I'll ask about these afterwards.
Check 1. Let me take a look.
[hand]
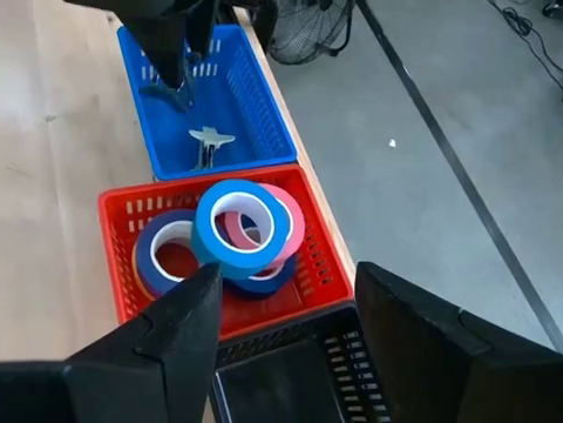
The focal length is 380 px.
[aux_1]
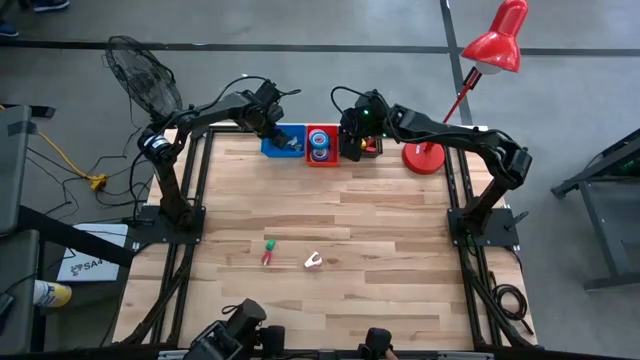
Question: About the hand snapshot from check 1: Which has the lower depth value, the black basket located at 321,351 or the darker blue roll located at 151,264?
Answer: the darker blue roll

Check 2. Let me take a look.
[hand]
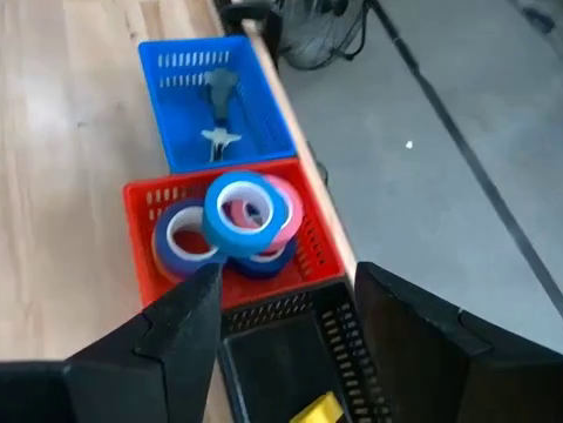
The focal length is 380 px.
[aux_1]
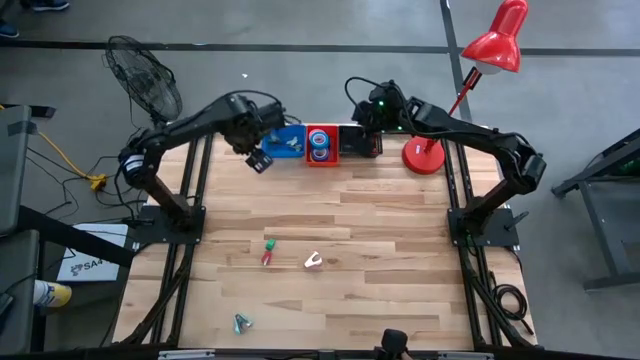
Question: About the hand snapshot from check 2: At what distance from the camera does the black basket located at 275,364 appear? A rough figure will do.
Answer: approx. 30 cm

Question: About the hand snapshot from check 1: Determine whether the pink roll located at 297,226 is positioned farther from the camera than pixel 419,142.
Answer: no

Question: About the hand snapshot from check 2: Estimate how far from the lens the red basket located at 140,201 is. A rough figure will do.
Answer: approx. 29 cm

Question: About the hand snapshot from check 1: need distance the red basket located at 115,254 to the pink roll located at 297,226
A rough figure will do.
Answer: approx. 13 cm

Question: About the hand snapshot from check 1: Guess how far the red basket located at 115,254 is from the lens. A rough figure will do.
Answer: approx. 23 cm

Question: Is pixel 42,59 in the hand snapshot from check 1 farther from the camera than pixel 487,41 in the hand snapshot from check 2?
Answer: no

